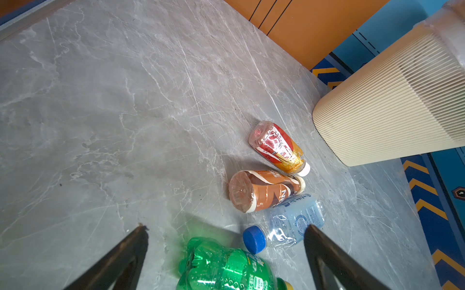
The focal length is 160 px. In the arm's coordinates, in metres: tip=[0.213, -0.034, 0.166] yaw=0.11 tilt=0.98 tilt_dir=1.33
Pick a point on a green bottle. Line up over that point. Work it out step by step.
Green bottle: at (217, 267)
Going straight down, the gripper lands at: (171, 228)
Gap right in the picture ~ 0.043 m
Gap up in the picture ~ -0.036 m
Picture right, in the arm's axes = (cos(yaw), sin(yaw)) = (cos(0.11), sin(0.11)) = (0.994, 0.110)
Picture up, in the arm's axes = (-sin(yaw), cos(yaw)) = (-0.110, 0.994)
Move = gap right * picture right + gap up * picture up = 0.043 * (0.994, 0.110) + (-0.036) * (-0.110, 0.994) = (0.047, -0.031) m
Target = tip + move = (0.213, -0.034) + (0.047, -0.031) = (0.260, -0.065) m
Distance to move = sqrt(0.047**2 + (-0.031)**2) = 0.056 m
Lined up already (within 0.02 m)? 0.056 >= 0.02, so no
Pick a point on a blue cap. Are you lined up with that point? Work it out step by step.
Blue cap: at (254, 238)
Going straight down, the gripper lands at: (171, 228)
Gap right in the picture ~ 0.106 m
Gap up in the picture ~ -0.013 m
Picture right, in the arm's axes = (cos(yaw), sin(yaw)) = (cos(0.11), sin(0.11)) = (0.994, 0.110)
Picture up, in the arm's axes = (-sin(yaw), cos(yaw)) = (-0.110, 0.994)
Move = gap right * picture right + gap up * picture up = 0.106 * (0.994, 0.110) + (-0.013) * (-0.110, 0.994) = (0.107, -0.001) m
Target = tip + move = (0.213, -0.034) + (0.107, -0.001) = (0.320, -0.035) m
Distance to move = sqrt(0.107**2 + (-0.001)**2) = 0.107 m
Lined up (within 0.02 m)? 0.107 >= 0.02, so no
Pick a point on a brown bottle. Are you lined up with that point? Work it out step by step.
Brown bottle: at (260, 188)
Going straight down, the gripper lands at: (171, 228)
Gap right in the picture ~ 0.106 m
Gap up in the picture ~ 0.047 m
Picture right, in the arm's axes = (cos(yaw), sin(yaw)) = (cos(0.11), sin(0.11)) = (0.994, 0.110)
Picture up, in the arm's axes = (-sin(yaw), cos(yaw)) = (-0.110, 0.994)
Move = gap right * picture right + gap up * picture up = 0.106 * (0.994, 0.110) + 0.047 * (-0.110, 0.994) = (0.100, 0.058) m
Target = tip + move = (0.213, -0.034) + (0.100, 0.058) = (0.313, 0.024) m
Distance to move = sqrt(0.100**2 + 0.058**2) = 0.116 m
Lined up (within 0.02 m)? 0.116 >= 0.02, so no
